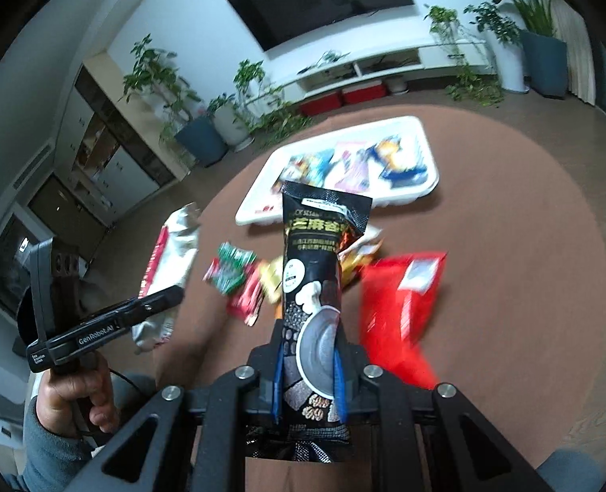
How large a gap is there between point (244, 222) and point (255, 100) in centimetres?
196.7

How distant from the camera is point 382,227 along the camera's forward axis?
0.260m

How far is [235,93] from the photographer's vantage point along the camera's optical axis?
6.415 ft

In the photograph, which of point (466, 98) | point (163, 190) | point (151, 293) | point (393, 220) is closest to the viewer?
point (151, 293)

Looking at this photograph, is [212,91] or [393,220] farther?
[212,91]

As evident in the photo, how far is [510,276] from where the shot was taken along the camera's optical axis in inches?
6.19

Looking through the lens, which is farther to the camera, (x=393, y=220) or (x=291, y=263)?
(x=393, y=220)

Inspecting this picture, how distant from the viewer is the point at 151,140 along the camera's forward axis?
236.9 cm

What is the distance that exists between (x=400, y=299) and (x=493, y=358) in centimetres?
9.5

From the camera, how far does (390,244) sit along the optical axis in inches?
9.53

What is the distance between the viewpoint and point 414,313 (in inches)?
5.73

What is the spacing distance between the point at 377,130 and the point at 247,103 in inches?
76.47

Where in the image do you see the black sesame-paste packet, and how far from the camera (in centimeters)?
(318, 265), 11.0 centimeters

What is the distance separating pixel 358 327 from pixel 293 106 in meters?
2.079

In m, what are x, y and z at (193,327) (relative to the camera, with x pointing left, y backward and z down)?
(0.157, -0.310, 0.114)

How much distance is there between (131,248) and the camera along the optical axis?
2373mm

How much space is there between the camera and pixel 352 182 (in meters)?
0.315

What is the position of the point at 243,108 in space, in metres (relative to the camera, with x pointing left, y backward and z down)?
(0.541, -1.927, -1.252)
